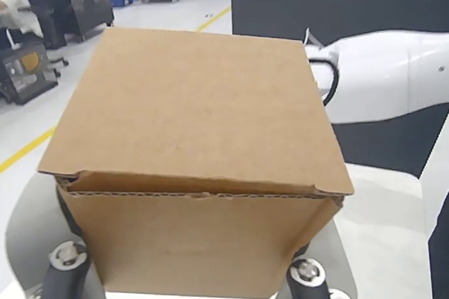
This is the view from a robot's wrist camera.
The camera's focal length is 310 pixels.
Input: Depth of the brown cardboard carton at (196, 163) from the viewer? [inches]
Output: 3.2 inches.
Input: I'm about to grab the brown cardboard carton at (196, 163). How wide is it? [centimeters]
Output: 8.1 centimeters.
